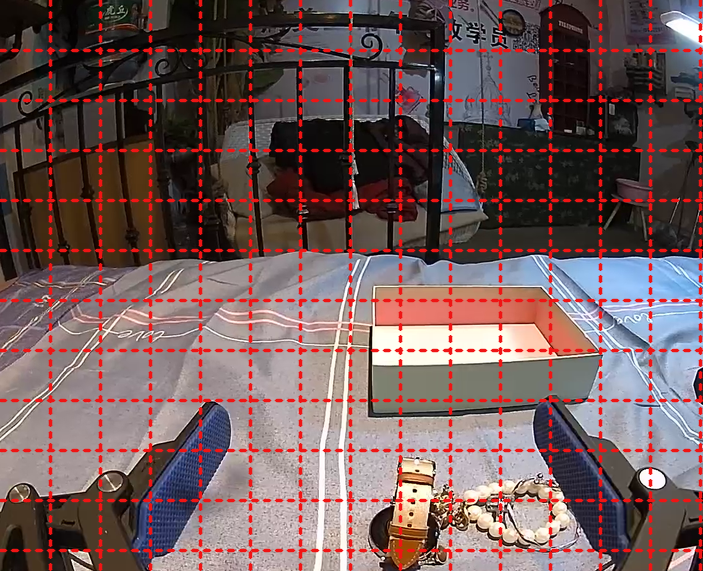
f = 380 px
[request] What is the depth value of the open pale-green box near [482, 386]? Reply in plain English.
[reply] From where the picture was taken, the open pale-green box near [482, 386] is about 0.3 m away.
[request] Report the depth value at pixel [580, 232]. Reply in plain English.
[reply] Judging by eye, pixel [580, 232] is 2.5 m from the camera.
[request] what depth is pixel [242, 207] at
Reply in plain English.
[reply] The distance between the lens and pixel [242, 207] is 1.5 m.
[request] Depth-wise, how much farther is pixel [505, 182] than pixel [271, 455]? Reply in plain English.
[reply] Seen from the camera, pixel [505, 182] lies further off than pixel [271, 455] by about 2.2 m.
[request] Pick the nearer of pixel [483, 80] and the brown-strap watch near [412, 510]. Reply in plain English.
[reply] Of pixel [483, 80] and the brown-strap watch near [412, 510], nearest the camera position is the brown-strap watch near [412, 510].
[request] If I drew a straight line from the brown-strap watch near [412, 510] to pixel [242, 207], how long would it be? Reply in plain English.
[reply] The brown-strap watch near [412, 510] and pixel [242, 207] sit about 1.5 m from each other.
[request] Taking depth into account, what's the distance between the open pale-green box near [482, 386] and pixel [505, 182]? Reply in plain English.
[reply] Measured point to point, the open pale-green box near [482, 386] and pixel [505, 182] are 2.5 m apart.
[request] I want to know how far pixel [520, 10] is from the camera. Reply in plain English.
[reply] The distance between the lens and pixel [520, 10] is 2.3 m.
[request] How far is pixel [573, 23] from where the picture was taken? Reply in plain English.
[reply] The z-distance from the camera to pixel [573, 23] is 2.3 m.
